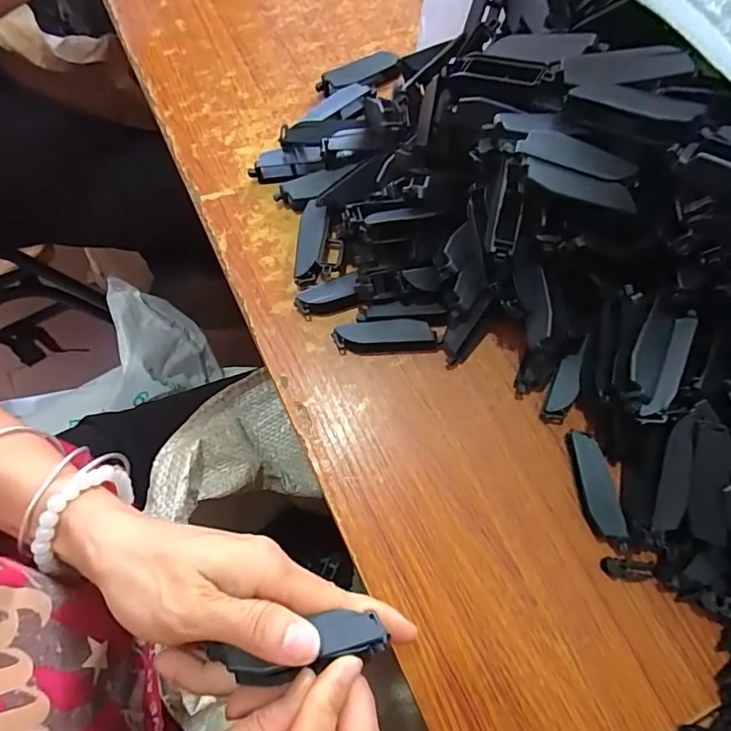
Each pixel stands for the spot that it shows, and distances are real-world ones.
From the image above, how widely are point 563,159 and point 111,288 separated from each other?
1.762ft

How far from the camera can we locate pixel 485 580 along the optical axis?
31.0cm

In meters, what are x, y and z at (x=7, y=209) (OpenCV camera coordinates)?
(-0.377, -0.164, 0.520)

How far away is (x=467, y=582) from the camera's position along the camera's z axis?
0.309 m

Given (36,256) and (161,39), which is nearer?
(161,39)

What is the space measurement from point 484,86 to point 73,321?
79.6 cm

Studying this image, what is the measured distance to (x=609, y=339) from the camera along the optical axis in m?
0.313

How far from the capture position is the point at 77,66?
1.601ft

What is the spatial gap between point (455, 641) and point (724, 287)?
0.256 m

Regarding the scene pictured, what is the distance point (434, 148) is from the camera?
339 millimetres

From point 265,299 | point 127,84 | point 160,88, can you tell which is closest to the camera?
point 265,299

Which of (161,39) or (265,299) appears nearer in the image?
(265,299)

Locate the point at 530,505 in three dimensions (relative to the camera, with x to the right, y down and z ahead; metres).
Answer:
(0.108, 0.092, 0.324)

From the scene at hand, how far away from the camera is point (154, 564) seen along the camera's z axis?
20.6 centimetres

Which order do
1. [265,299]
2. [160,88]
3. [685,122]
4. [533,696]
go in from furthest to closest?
1. [160,88]
2. [265,299]
3. [533,696]
4. [685,122]

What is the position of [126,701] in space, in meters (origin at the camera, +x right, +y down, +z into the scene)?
(-0.120, 0.169, 0.249)

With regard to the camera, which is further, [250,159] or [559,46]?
[250,159]

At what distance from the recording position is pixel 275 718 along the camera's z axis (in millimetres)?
193

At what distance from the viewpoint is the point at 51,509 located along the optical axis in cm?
23.0

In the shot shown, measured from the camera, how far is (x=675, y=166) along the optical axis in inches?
10.24

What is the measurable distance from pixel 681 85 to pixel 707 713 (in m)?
0.354

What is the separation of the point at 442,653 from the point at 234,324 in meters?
0.754

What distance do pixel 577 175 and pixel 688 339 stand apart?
0.373 feet
